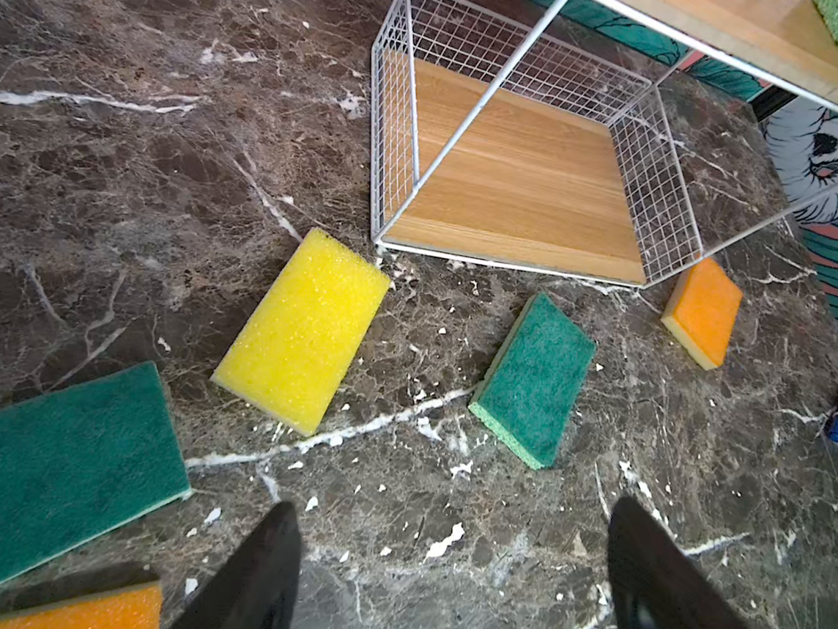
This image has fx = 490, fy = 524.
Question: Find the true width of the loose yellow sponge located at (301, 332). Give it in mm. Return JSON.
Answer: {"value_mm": 68}

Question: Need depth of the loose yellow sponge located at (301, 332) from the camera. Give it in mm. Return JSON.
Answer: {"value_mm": 320}

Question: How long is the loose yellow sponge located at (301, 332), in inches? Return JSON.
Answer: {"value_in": 4.5}

